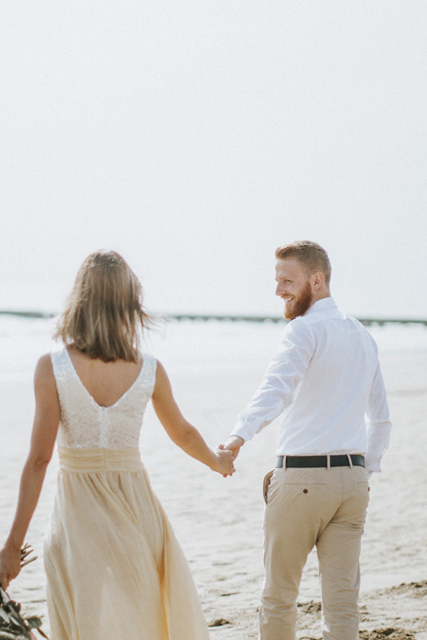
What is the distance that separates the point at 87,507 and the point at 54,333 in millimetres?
612

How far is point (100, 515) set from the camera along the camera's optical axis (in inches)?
120

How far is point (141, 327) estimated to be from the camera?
320 centimetres

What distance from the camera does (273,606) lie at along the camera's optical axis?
12.8 feet

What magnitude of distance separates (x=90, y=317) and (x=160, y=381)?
37 centimetres

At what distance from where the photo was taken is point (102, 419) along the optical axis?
3.05 m

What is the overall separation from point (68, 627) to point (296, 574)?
124 cm

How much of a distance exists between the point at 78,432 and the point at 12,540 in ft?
1.40

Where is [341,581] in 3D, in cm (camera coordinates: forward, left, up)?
(380, -54, -111)

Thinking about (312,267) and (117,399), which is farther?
(312,267)

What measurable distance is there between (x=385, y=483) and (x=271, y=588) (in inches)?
217

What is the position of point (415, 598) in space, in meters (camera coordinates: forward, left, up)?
(5.52, -1.24, -1.71)

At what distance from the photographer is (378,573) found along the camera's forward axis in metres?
6.11

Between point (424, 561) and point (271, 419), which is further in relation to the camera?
point (424, 561)

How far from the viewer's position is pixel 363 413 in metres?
3.98

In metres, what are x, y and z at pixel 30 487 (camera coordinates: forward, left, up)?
(3.02, 0.63, -0.58)

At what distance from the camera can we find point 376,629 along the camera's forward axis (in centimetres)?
499

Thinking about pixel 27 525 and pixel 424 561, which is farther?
pixel 424 561

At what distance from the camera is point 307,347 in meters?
3.83

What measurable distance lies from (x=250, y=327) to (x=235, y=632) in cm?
4805

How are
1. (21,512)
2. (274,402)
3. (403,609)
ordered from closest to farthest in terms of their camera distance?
(21,512)
(274,402)
(403,609)

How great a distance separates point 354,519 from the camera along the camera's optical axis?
3848 millimetres

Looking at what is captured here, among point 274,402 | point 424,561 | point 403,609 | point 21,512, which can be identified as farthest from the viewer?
point 424,561
